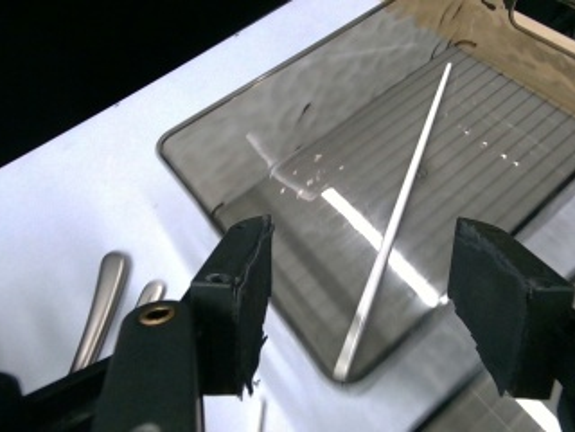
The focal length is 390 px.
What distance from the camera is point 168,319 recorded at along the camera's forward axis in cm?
6.8

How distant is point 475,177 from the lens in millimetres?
250

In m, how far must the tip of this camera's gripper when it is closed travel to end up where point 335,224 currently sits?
0.143

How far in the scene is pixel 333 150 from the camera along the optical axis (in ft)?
0.922

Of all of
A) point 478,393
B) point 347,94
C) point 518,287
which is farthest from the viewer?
point 347,94

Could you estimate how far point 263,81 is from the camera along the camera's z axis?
0.226 m

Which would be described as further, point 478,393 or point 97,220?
point 97,220

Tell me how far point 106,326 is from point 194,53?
0.886 feet

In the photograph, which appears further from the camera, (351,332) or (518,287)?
(351,332)

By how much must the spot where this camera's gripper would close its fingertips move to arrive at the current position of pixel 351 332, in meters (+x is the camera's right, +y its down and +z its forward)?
(0.017, 0.059, 0.108)

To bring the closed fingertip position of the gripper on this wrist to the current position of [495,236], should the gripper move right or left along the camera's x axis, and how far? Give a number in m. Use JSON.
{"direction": "right", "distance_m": 0.027}

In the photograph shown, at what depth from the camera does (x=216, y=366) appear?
74mm

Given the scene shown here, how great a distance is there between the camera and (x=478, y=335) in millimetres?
84

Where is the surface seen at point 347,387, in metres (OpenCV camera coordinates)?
(0.032, 0.092, 0.206)

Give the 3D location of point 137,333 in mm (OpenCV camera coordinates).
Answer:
(-24, 19, 65)

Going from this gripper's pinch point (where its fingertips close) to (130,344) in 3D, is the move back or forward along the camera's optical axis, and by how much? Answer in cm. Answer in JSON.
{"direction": "back", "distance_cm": 4.9}

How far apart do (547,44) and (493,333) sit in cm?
27.5

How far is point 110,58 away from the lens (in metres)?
0.383

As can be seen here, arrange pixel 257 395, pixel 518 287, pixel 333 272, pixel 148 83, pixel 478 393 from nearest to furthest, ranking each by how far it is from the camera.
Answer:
pixel 518 287 → pixel 478 393 → pixel 257 395 → pixel 333 272 → pixel 148 83

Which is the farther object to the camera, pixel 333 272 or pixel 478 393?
pixel 333 272

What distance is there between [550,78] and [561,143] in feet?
0.180

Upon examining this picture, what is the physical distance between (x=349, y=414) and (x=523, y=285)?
16.1 cm

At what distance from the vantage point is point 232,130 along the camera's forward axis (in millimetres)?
236

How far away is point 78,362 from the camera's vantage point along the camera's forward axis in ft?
0.789

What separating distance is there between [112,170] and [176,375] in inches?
11.44

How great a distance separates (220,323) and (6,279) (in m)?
0.279

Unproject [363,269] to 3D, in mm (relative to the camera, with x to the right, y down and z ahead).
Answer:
(47, 32, 235)
